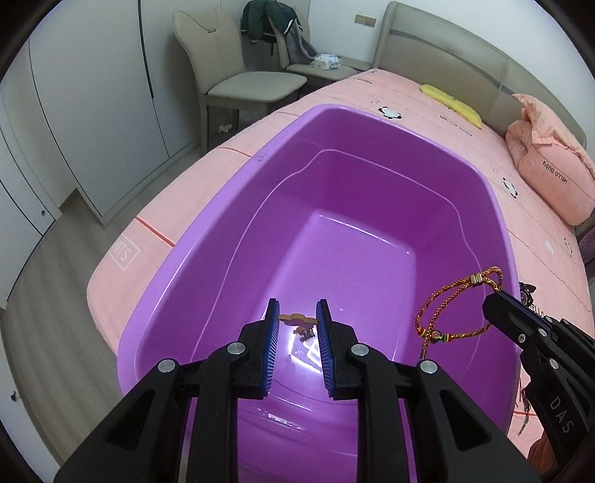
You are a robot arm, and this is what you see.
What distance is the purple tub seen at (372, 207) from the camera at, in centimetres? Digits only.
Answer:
34.4
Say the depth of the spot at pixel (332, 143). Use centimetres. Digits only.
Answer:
28.4
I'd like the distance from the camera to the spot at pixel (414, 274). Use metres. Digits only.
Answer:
0.336
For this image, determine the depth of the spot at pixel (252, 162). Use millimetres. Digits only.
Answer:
163
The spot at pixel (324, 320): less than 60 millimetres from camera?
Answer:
No
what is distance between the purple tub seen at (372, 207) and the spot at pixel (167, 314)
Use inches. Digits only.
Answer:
12.6
